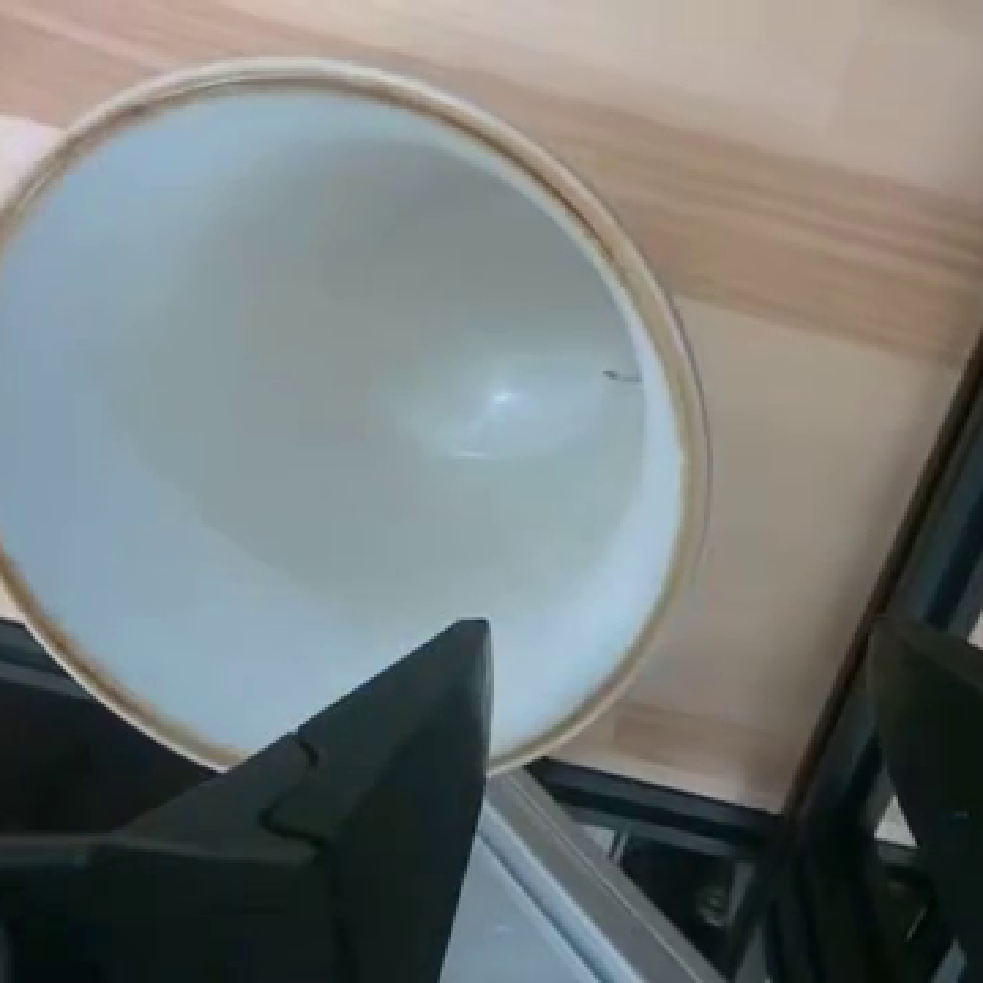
Q1. how far forward along the gripper's pointing direction is the cream-white ceramic mug relative to the finger tips
Roughly is fine.
A1. 10 cm.

Q2. From the wrist cam's point of view, where is the cream-white ceramic mug relative to the gripper's aim, horizontally and vertically? Roughly is fine.
A2. 4 cm to the left / 1 cm up.

